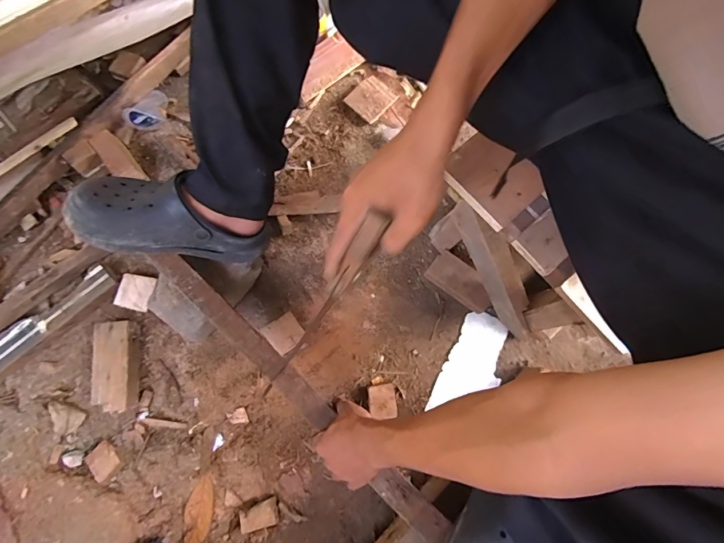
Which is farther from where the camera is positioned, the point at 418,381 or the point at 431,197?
the point at 418,381

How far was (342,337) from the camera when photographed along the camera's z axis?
2.293ft

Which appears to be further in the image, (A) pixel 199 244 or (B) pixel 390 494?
(A) pixel 199 244

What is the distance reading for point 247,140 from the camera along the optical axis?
0.503 meters

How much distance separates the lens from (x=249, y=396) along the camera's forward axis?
0.665m

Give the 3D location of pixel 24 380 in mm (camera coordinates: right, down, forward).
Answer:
(-563, 183, 666)

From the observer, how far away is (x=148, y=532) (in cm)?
62.5

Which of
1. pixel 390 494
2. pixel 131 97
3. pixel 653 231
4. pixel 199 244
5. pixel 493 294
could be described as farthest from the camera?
pixel 131 97

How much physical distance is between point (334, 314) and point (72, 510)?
508 millimetres

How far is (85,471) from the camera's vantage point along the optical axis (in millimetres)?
646

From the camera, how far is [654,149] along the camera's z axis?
10.59 inches

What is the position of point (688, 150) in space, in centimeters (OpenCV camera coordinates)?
(21.0, -7.8, 25.7)

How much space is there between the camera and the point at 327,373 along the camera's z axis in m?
0.685

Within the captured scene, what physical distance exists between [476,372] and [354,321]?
0.758 feet

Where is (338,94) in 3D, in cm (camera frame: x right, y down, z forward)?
(-4.9, -36.5, 82.1)

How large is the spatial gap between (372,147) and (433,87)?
0.496 meters

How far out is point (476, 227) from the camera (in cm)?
55.5

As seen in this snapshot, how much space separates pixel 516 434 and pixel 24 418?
0.771 m

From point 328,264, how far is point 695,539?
0.311 m

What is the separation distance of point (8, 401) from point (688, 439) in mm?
899

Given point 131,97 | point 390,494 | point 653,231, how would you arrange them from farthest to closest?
point 131,97, point 390,494, point 653,231

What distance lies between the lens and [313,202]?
0.759m
